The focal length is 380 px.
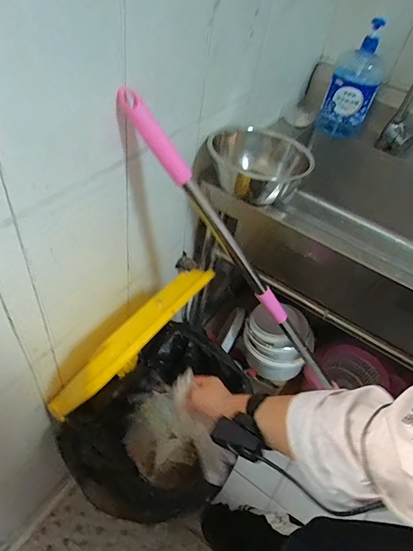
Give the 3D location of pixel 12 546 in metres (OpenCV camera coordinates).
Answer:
(-0.479, 0.667, 0.943)

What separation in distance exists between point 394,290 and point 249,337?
0.471 meters

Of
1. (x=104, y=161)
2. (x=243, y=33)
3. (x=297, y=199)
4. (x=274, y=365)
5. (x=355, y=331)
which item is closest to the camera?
(x=104, y=161)

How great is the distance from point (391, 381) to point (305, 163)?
0.793m

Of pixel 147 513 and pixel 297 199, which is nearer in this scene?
pixel 147 513

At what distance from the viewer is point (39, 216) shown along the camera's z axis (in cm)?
50.8

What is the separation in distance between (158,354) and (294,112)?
0.713 metres

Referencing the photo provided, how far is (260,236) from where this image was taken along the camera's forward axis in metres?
0.843

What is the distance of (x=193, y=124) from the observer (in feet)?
2.371

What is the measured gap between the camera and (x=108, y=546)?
0.986 metres

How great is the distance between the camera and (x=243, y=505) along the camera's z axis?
0.876 meters

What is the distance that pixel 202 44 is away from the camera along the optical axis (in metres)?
0.617

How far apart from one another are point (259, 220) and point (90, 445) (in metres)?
0.553

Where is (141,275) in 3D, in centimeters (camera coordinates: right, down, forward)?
(-13.9, 0.1, 81.2)

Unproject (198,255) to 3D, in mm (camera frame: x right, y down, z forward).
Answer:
(-21, -52, 980)

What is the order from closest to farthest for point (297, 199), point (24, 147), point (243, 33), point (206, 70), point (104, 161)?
point (24, 147), point (104, 161), point (206, 70), point (243, 33), point (297, 199)

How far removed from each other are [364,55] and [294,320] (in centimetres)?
70.8

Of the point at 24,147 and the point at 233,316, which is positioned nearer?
the point at 24,147

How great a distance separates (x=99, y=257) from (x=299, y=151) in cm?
44.7

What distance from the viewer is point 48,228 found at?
1.743 feet

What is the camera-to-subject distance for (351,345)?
3.882 feet

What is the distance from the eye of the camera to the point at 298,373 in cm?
112.8

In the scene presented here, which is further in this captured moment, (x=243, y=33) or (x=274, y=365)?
(x=274, y=365)
